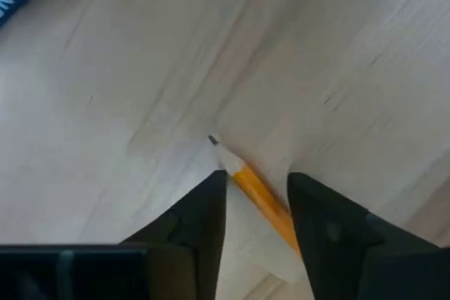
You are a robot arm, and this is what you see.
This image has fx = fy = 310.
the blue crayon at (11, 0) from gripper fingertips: 10 cm
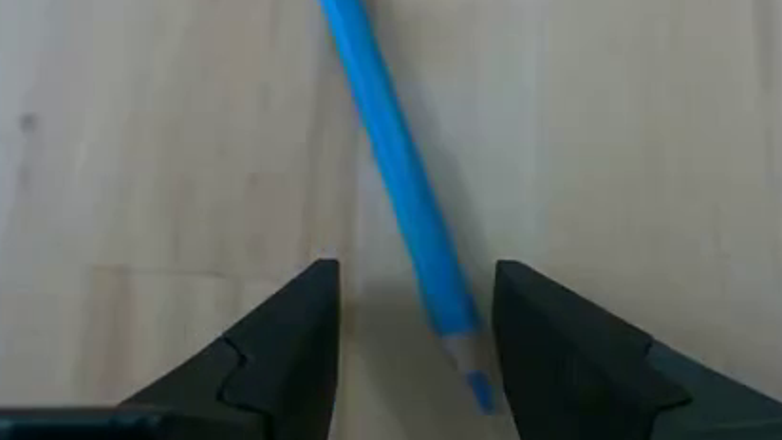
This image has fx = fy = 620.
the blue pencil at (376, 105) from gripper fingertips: 4 cm
